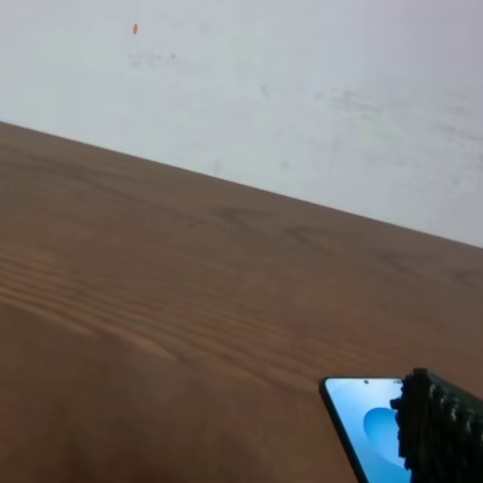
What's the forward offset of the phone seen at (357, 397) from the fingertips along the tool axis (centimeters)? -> 16.2 centimeters.
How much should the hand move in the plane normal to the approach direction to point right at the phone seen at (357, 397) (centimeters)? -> Right by 12.0 centimeters, then down by 16.8 centimeters.
